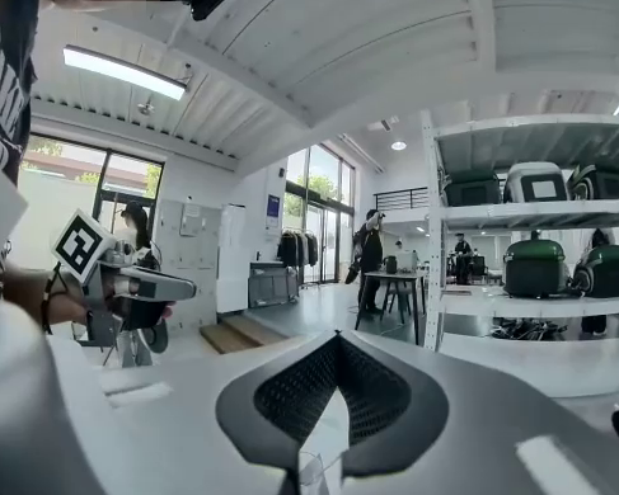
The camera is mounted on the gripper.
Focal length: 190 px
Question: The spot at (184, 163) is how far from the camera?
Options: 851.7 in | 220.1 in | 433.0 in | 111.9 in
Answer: 111.9 in

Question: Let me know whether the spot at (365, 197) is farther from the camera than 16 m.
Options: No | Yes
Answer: No

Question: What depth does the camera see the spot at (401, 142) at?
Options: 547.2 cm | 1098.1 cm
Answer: 547.2 cm

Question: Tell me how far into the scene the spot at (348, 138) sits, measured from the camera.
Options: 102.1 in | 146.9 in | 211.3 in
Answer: 211.3 in

